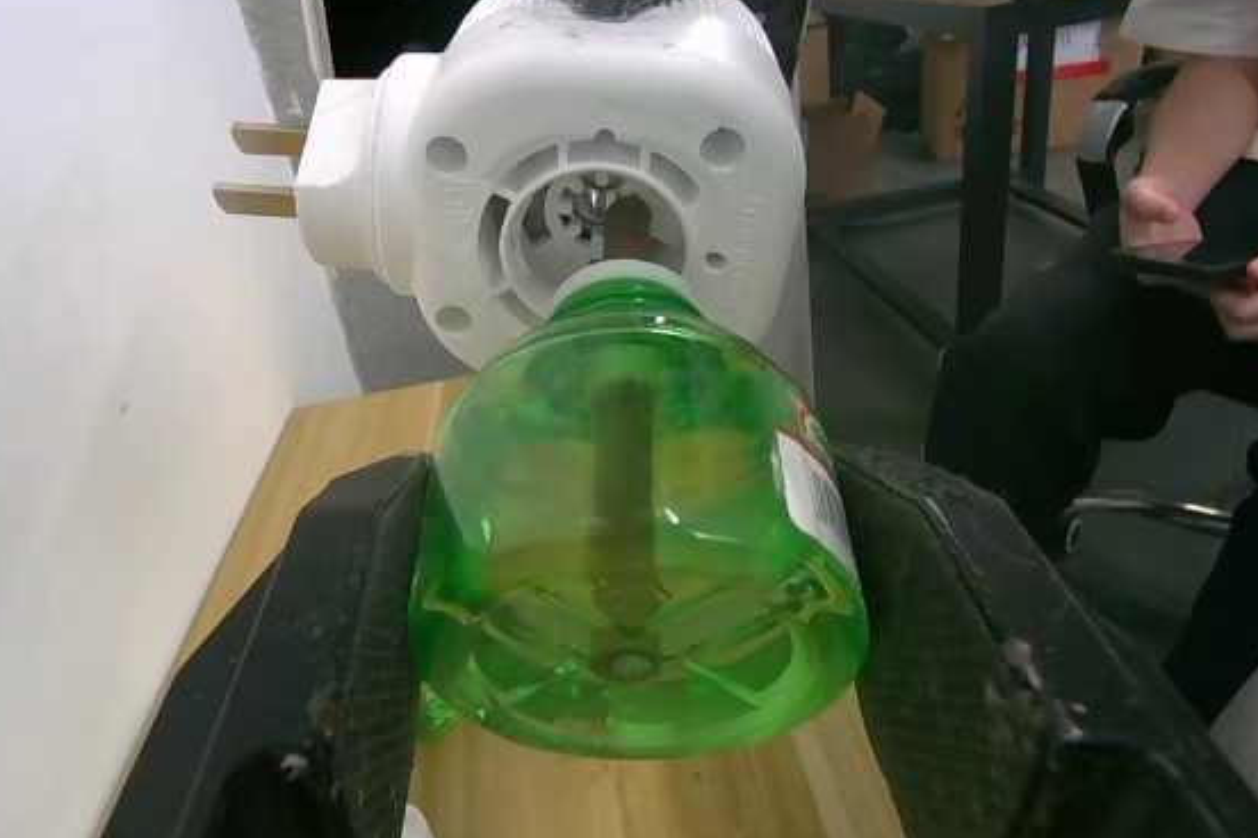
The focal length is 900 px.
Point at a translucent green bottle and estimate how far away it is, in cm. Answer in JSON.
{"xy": [636, 588], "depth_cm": 7.7}
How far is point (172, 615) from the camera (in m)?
0.362
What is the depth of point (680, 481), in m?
0.079
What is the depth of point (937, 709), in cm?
6.9
